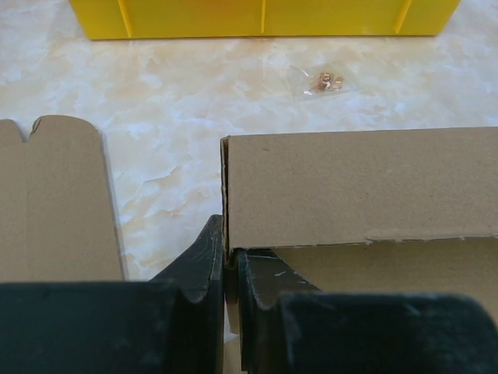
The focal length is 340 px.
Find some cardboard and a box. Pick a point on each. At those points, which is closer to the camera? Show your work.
Cardboard: pixel (29, 207), depth ≈ 21.8 cm
Box: pixel (364, 3), depth ≈ 29.0 cm
Depths: 21.8 < 29.0
Closer to the camera: cardboard
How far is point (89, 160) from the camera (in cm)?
24.2
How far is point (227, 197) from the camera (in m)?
0.111
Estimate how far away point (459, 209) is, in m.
0.099
